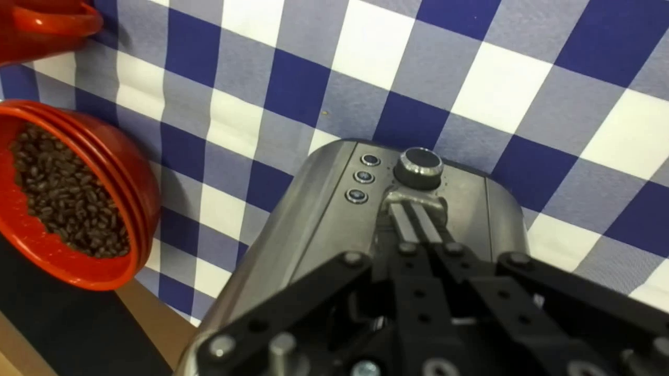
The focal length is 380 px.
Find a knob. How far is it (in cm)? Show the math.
Position in the image: (418, 168)
Opposite edges: (398, 160), (441, 177)
Span in the image = √((441 − 398)² + (177 − 160)²) = 46 px
True span ≈ 2.5 cm
Depth = focal length × true span ÷ span in the image = 380 × 2.5 ÷ 46 = 20.7 cm
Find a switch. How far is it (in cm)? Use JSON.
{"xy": [420, 196], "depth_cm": 19.8}
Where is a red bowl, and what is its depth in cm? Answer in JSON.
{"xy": [136, 183], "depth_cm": 27.8}
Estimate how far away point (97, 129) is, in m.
0.275
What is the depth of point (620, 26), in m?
0.197
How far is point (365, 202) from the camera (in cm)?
20.0
